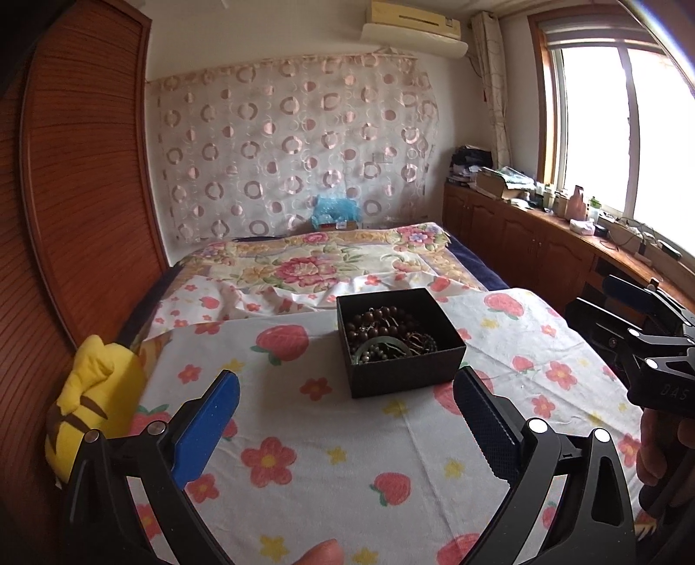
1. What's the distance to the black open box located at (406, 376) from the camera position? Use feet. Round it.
roughly 1 ft
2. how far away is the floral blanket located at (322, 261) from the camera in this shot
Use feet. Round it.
roughly 4 ft
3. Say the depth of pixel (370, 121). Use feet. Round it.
roughly 6 ft
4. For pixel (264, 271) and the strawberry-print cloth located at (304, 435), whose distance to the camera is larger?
pixel (264, 271)
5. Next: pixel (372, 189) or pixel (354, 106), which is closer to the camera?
pixel (354, 106)
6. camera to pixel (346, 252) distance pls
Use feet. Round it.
roughly 4 ft
